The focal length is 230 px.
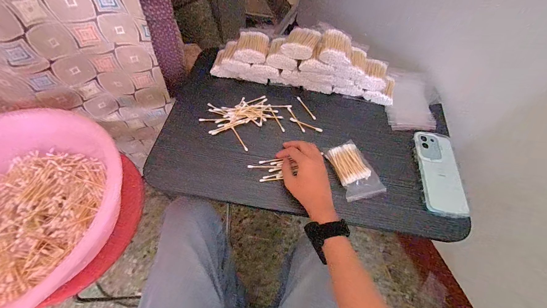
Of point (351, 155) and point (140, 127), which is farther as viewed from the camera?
point (140, 127)

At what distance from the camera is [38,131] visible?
0.442 metres

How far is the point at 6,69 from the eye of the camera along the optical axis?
1.250 ft

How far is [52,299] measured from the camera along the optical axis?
35.2 centimetres

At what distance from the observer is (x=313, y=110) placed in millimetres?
514

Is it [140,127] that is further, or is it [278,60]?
[140,127]

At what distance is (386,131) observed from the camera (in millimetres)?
489

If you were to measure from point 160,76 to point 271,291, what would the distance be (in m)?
0.715

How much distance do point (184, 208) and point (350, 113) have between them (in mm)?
417

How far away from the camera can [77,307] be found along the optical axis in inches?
28.03

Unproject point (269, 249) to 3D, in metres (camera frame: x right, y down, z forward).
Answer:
(-0.015, 0.338, 0.829)

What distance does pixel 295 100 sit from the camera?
20.37 inches

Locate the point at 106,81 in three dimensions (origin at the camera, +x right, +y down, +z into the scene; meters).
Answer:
(-0.351, -0.153, 0.491)

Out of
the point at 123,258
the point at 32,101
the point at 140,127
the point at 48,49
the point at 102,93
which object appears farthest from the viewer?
the point at 123,258

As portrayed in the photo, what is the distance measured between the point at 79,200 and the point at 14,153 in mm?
150

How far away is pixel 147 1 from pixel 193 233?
446 mm

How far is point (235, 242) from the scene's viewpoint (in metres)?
0.826

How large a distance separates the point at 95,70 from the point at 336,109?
500 mm

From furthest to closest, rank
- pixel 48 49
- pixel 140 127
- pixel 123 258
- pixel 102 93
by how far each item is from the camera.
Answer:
pixel 123 258 > pixel 140 127 > pixel 102 93 > pixel 48 49

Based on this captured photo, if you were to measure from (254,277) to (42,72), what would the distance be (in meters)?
0.758

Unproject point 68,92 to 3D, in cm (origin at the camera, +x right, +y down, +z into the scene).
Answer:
(-40.7, -12.1, 46.2)

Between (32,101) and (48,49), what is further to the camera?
(32,101)

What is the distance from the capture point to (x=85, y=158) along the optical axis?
0.476 meters
